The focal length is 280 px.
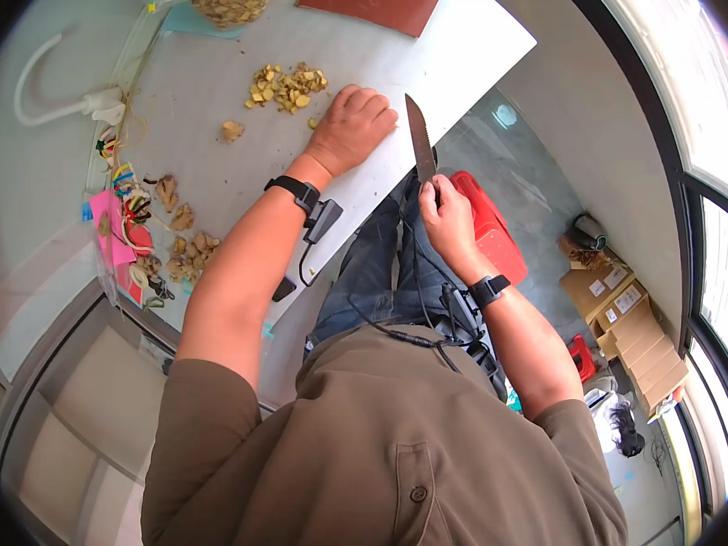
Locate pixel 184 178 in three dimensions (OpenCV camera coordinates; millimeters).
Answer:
(-362, -188, 456)

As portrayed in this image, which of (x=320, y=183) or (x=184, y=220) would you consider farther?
(x=184, y=220)

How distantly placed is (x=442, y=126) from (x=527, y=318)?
31.1 cm

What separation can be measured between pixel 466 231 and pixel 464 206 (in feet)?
0.118

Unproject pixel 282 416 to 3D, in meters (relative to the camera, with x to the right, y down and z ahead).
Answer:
(-0.080, 0.141, 0.242)

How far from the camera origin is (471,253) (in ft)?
1.261

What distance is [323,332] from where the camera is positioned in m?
0.569

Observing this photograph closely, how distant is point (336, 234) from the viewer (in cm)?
51.2

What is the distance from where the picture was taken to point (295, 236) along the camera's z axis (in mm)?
355

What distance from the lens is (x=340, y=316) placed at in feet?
1.914

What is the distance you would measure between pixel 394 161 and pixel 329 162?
111 mm

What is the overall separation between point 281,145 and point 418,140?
0.750ft

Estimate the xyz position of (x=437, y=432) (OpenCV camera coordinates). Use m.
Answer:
(0.061, 0.135, 0.202)

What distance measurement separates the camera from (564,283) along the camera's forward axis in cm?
146.7

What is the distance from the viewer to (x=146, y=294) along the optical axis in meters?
0.724

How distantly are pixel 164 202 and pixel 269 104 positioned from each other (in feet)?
1.011

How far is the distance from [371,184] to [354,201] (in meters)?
0.044

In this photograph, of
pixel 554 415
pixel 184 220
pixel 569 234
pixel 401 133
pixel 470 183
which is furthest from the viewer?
pixel 569 234

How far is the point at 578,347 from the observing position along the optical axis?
168.3cm

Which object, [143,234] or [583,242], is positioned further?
[583,242]

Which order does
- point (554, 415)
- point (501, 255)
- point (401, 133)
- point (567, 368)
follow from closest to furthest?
point (554, 415), point (567, 368), point (401, 133), point (501, 255)

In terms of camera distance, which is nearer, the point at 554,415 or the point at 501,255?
the point at 554,415

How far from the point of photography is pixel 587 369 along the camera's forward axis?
162.7cm
